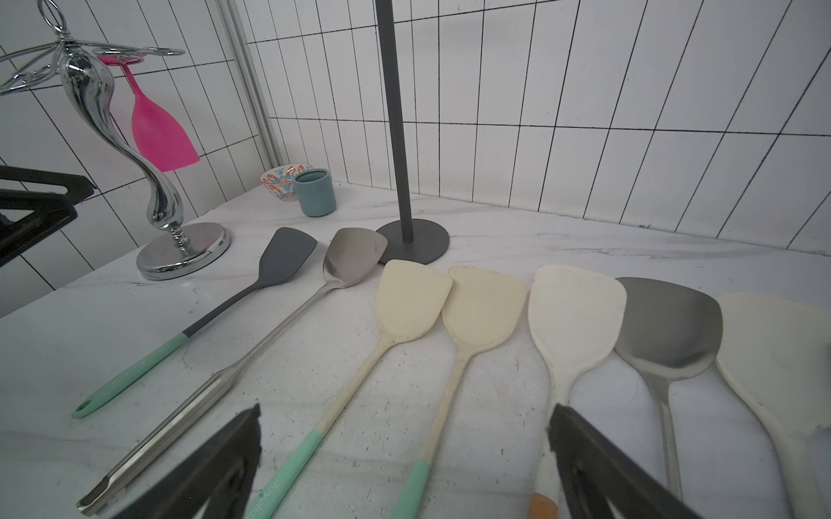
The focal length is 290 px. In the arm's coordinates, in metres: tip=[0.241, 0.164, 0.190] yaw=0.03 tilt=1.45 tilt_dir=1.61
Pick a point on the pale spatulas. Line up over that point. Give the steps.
Pale spatulas: pixel (410, 300)
Where the gripper would land: below the image
Gap right in the image ≈ -0.003 m
Gap up in the image ≈ 0.218 m
Image right, in the arm's axes = (cos(yaw), sin(yaw)) = (cos(0.03), sin(0.03)) = (1.000, 0.030)
Image up, in the arm's axes = (-sin(yaw), cos(yaw)) = (-0.030, 1.000)
Move = gap right * image right + gap up * image up = -0.003 * (1.000, 0.030) + 0.218 * (-0.030, 1.000) = (-0.010, 0.218) m
Goal = tip + move = (0.241, 0.164) + (-0.010, 0.218) = (0.231, 0.382) m
Length of the move = sqrt((-0.010)^2 + 0.218^2) = 0.218 m
Lined up before the move (within 0.02 m)? 0.218 >= 0.02, so no
